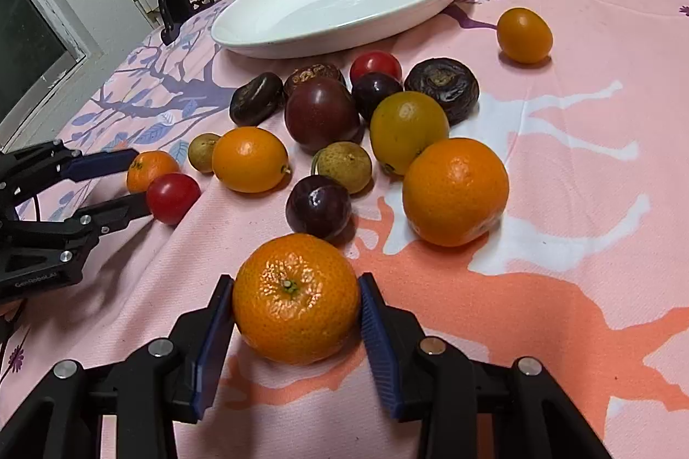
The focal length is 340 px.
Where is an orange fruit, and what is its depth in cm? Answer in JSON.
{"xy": [295, 291], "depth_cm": 10.1}
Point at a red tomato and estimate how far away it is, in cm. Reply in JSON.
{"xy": [173, 192], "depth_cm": 18.8}
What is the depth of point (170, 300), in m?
0.156
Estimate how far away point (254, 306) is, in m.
0.101
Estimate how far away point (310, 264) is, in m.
0.106
